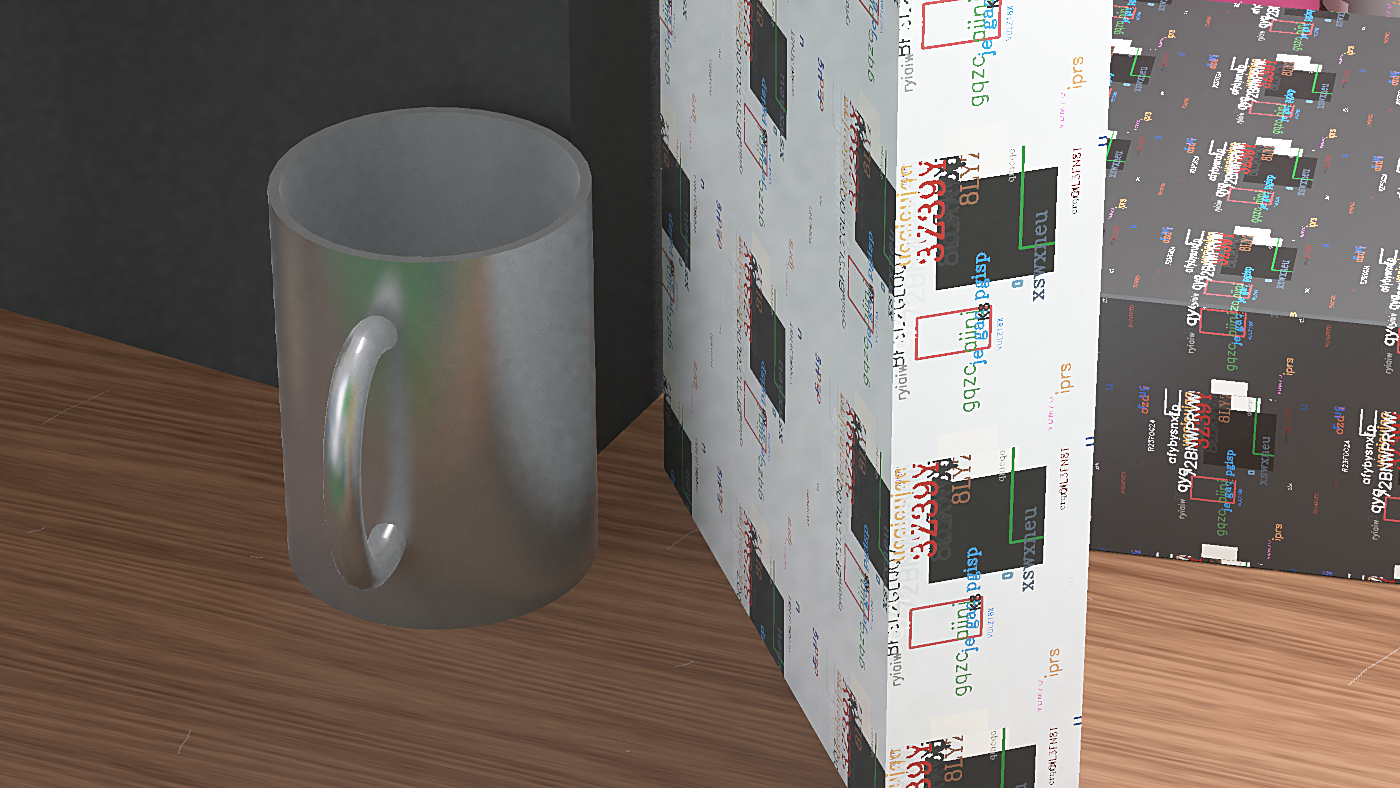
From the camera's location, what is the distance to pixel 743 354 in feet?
4.189

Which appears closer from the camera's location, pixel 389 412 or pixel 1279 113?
pixel 389 412

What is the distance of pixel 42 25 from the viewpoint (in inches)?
54.99

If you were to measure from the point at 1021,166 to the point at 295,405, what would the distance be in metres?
0.253

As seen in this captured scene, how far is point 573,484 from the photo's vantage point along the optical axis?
4.304 feet

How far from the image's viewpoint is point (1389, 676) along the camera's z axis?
50.76 inches

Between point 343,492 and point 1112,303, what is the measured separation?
214 mm

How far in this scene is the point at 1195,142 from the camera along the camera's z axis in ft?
4.503

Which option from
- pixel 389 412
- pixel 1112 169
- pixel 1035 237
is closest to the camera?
pixel 1035 237

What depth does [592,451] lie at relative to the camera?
1.322 m

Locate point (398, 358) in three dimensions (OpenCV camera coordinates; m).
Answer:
(-0.078, -0.009, 1.267)

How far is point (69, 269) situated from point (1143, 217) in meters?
0.324

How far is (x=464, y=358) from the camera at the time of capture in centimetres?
126.8

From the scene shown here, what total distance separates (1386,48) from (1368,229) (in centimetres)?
10.9

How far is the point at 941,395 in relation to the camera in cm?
115.8

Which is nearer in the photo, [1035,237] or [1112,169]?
[1035,237]

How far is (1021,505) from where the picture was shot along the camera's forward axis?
1.181 meters

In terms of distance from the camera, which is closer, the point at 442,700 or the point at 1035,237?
the point at 1035,237

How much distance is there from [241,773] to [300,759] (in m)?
0.016

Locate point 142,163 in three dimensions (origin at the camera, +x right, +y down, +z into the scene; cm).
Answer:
(-16.0, -6.6, 140.3)

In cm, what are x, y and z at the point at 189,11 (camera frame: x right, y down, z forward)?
(-14.3, -10.7, 136.7)

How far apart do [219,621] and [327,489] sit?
0.269ft

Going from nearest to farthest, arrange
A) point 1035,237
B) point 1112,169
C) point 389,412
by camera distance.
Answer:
point 1035,237 → point 389,412 → point 1112,169
